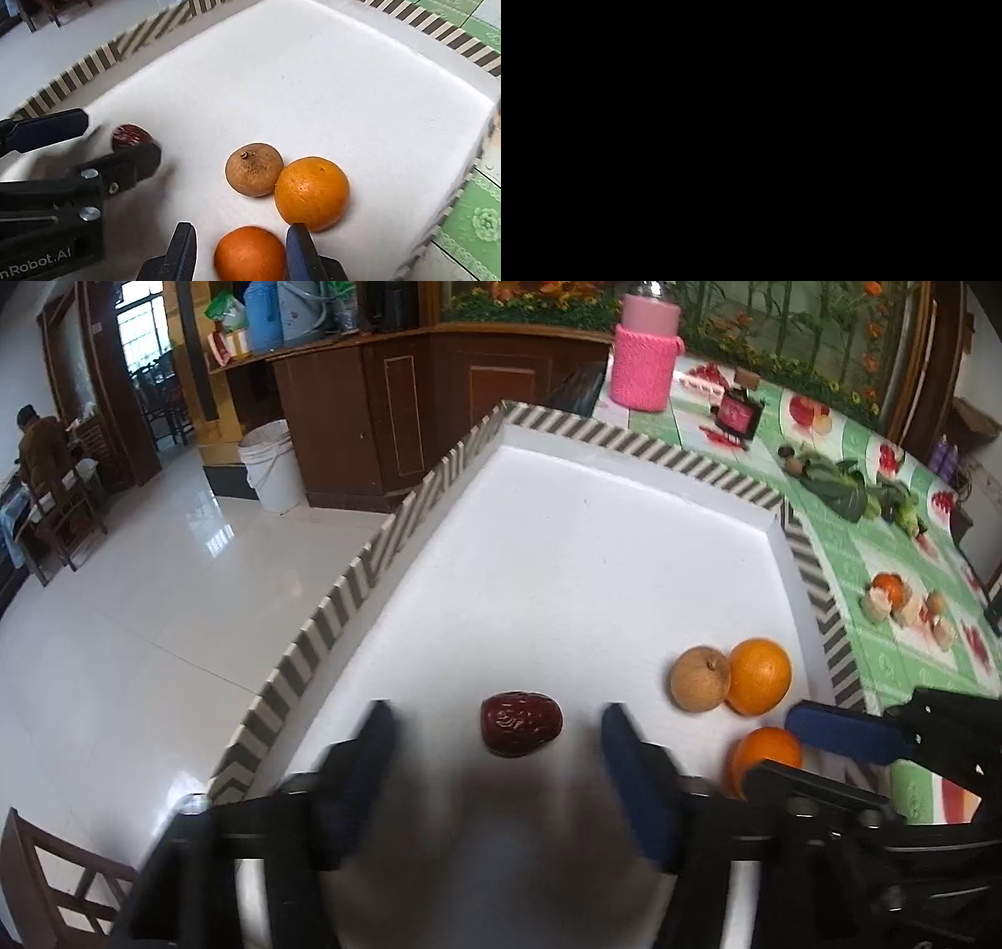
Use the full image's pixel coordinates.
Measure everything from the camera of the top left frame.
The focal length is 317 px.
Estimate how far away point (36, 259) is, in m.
0.08
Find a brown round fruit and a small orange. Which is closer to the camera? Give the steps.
Brown round fruit: pixel (254, 170), depth: about 14.5 cm
Small orange: pixel (250, 261), depth: about 12.0 cm
Comparison: 12.0 < 14.5
Answer: small orange
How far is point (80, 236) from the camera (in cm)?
9.3
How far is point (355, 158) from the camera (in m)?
0.17
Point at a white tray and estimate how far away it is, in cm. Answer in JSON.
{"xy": [413, 5], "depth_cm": 19.2}
